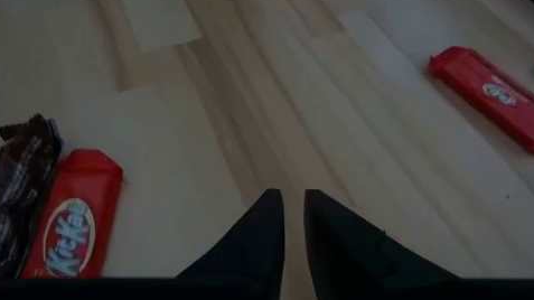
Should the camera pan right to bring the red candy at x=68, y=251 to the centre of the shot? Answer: no
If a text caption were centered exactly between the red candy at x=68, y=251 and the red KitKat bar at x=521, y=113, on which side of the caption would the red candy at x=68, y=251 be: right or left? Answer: left
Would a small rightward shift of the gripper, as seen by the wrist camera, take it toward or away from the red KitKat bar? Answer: toward
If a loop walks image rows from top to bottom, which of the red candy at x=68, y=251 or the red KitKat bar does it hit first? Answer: the red KitKat bar
